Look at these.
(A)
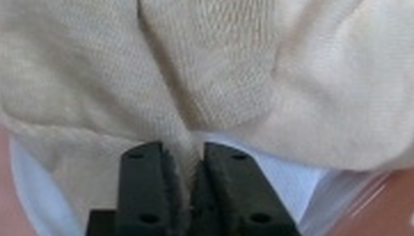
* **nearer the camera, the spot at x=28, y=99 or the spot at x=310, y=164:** the spot at x=28, y=99
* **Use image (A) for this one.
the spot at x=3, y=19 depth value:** 10.9 centimeters
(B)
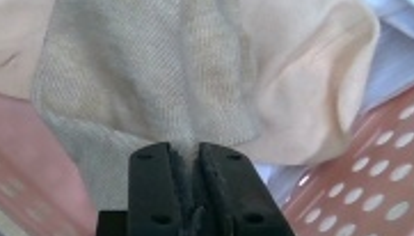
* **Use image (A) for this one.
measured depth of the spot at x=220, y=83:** 11.6 centimeters
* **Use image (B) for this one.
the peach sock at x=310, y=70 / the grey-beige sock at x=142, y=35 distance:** 11.6 centimeters
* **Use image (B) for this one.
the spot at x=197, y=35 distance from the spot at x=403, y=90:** 14.1 centimeters
